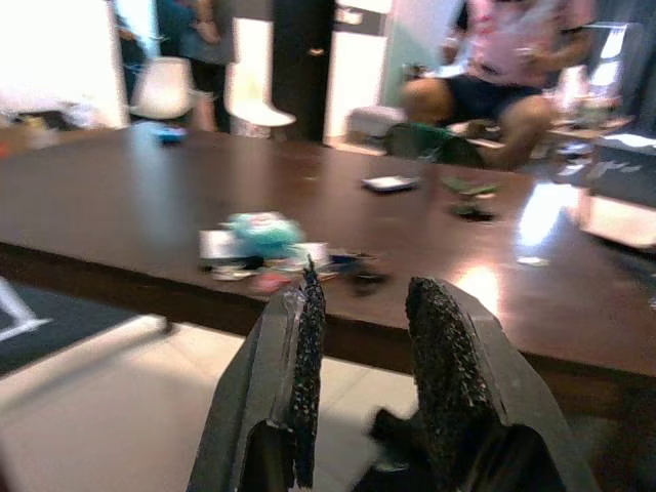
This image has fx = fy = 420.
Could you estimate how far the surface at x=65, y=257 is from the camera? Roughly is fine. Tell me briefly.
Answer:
Approximately 459 millimetres.
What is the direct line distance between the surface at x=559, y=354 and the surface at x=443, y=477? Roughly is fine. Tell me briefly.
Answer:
roughly 329 millimetres
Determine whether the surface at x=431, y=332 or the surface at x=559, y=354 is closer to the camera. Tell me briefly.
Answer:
The closer one is the surface at x=431, y=332.
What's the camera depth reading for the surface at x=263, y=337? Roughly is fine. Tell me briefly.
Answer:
79 millimetres from the camera.
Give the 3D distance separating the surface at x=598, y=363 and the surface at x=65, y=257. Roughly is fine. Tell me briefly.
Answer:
Roughly 533 millimetres in a straight line.
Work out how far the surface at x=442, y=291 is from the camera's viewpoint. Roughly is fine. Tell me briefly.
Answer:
That's 100 millimetres.
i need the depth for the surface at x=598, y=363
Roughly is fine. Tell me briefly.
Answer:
Maybe 347 millimetres.
